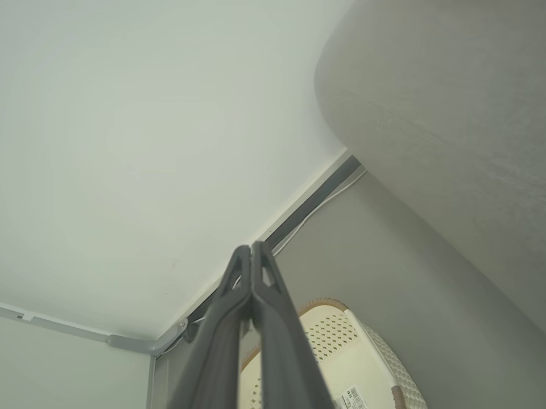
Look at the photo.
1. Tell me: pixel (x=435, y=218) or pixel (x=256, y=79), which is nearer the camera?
Pixel (x=435, y=218).
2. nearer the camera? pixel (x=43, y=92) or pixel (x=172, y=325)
Pixel (x=43, y=92).
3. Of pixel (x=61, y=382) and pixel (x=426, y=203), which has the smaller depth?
Pixel (x=426, y=203).
